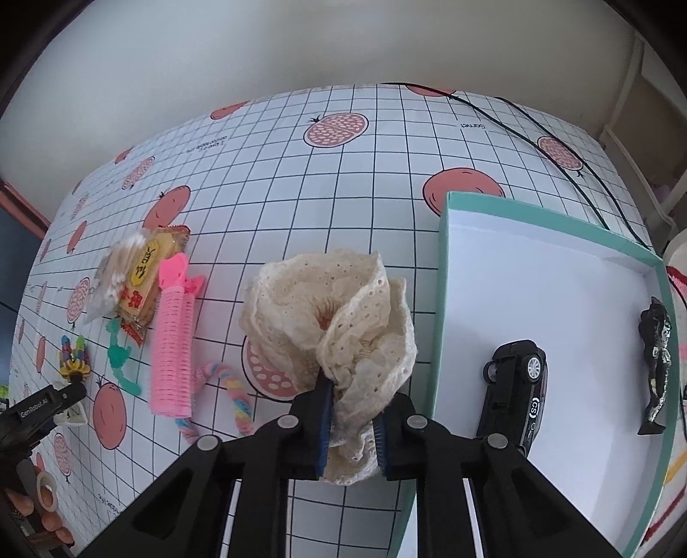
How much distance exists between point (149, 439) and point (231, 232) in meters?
0.177

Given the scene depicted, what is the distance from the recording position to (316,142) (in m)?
0.218

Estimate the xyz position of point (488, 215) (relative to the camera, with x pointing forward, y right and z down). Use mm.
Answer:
(147, 91, -57)

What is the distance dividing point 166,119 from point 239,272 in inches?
19.63

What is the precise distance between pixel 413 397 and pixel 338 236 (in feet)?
0.368

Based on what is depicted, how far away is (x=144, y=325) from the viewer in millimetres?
162

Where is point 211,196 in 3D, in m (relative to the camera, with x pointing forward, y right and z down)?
(0.211, -0.129, -0.100)

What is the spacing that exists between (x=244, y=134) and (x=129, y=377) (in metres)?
0.281

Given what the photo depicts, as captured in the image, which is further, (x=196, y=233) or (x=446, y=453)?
(x=196, y=233)

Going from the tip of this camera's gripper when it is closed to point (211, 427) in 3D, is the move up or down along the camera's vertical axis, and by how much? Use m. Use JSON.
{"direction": "down", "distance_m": 0.043}

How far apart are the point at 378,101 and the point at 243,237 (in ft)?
0.734

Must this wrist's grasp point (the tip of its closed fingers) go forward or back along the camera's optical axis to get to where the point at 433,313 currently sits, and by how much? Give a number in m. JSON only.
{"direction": "forward", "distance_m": 0.019}

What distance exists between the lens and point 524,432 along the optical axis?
87mm

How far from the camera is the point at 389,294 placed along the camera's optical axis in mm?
106

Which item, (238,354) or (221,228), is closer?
(238,354)

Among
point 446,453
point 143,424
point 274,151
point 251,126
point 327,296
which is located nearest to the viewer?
point 446,453

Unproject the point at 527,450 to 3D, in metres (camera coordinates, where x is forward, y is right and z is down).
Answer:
(0.086, 0.081, 0.067)

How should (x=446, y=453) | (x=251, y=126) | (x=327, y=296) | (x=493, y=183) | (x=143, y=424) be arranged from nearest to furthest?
(x=446, y=453) < (x=327, y=296) < (x=143, y=424) < (x=493, y=183) < (x=251, y=126)

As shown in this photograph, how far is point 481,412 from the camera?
0.397 ft

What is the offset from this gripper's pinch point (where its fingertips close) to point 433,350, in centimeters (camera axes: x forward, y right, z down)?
(0.7, 4.4, -1.1)

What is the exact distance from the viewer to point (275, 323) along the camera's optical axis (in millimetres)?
111

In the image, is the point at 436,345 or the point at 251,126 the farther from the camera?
the point at 251,126

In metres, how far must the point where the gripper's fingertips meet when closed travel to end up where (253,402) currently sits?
0.063

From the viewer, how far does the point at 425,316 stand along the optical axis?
0.148 metres

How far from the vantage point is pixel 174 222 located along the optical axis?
0.681 feet

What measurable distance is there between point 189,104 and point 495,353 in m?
0.599

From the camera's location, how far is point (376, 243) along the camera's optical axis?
16.9 cm
